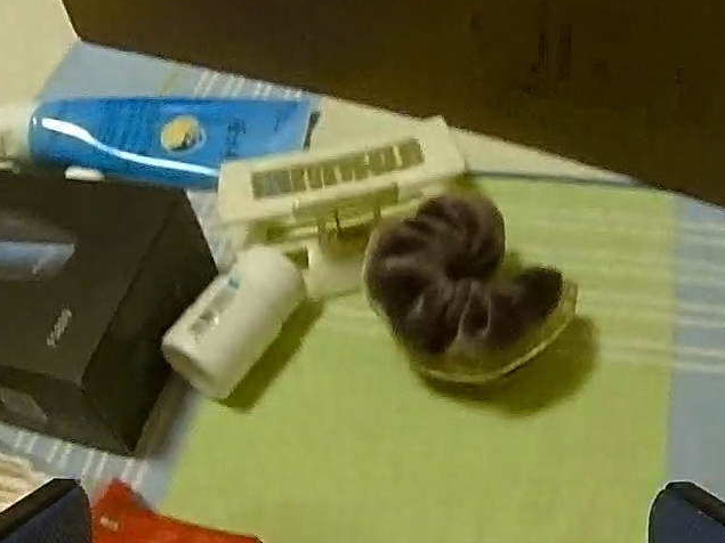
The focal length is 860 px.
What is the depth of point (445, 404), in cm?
26.4
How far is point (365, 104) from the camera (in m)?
0.35
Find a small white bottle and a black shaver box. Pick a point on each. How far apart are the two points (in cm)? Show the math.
Small white bottle: at (231, 325), depth ≈ 26.3 cm
Black shaver box: at (2, 294), depth ≈ 25.5 cm
Difference in the image plane ≈ 7.5 cm
Depth difference = 26.3 - 25.5 = 0.8 cm
Total distance = √(difference in the image plane² + depth difference²) = √(7.5² + 0.8²) = 7.5 cm
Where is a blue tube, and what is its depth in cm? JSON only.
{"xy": [167, 140], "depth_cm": 34.1}
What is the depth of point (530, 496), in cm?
24.1
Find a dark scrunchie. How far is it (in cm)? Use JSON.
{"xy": [440, 284], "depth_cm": 24.8}
